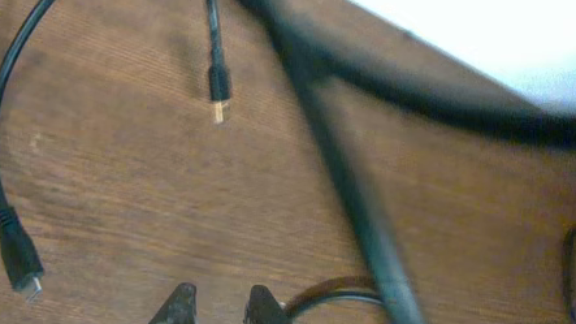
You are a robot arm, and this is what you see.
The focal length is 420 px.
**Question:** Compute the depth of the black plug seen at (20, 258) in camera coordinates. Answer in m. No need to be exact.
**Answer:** 0.21 metres

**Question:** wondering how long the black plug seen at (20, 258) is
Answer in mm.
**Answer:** 47 millimetres

